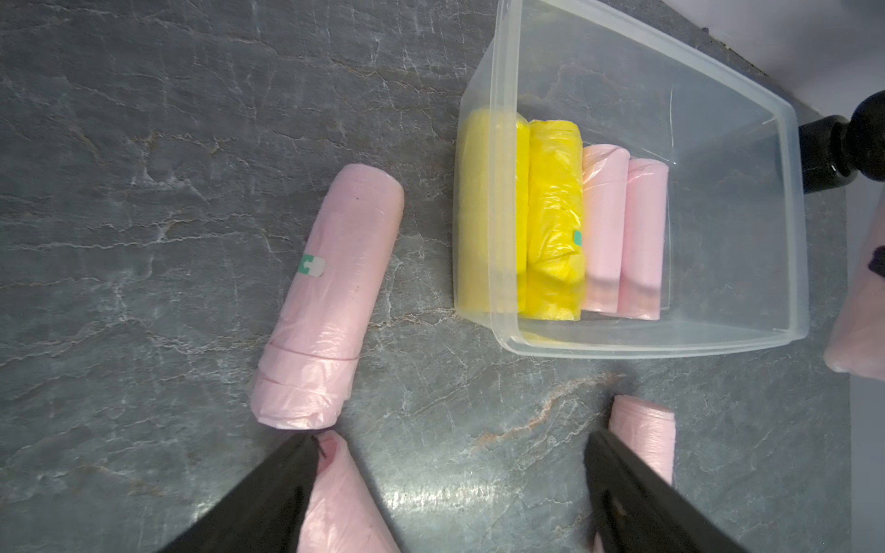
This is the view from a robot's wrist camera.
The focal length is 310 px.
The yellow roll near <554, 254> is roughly 4.0cm across.
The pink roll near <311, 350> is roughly 4.5cm across.
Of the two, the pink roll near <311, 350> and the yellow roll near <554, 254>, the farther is the yellow roll.
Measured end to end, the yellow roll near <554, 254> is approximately 13.8cm.
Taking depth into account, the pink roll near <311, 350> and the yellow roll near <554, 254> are 16.6cm apart.
